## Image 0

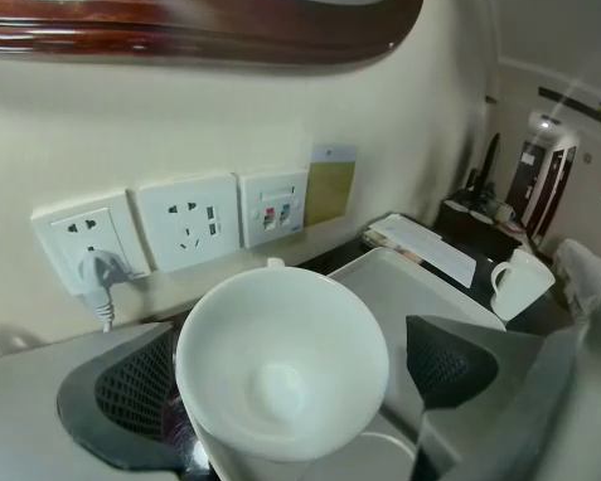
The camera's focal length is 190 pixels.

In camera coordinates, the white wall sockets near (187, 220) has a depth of 6.2 inches.
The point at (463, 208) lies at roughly 35.2 inches from the camera.
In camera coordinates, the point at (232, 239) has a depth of 7.9 inches.
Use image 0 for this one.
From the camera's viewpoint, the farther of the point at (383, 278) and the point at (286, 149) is the point at (383, 278).
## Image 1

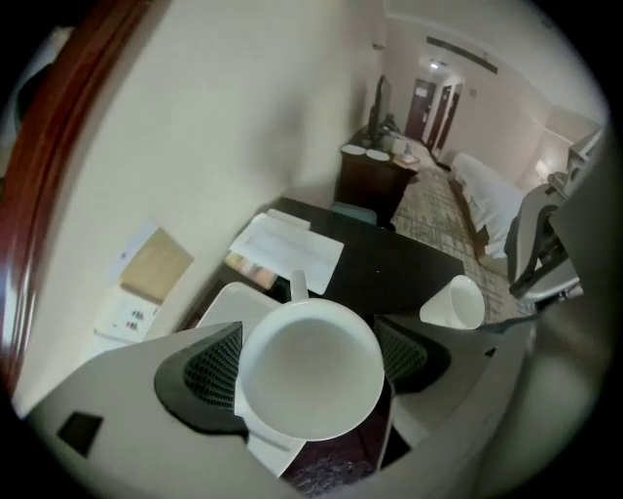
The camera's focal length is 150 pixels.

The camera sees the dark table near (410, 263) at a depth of 11.2 inches.
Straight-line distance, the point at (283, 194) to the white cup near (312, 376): 17.7 inches.
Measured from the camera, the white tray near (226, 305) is 9.0 inches away.
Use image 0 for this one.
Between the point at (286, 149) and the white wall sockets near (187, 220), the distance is 5.1 inches.
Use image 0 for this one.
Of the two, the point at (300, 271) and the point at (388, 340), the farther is the point at (388, 340).
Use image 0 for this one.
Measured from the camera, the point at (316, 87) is 7.1 inches away.
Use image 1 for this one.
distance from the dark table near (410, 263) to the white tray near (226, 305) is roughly 14.9 inches
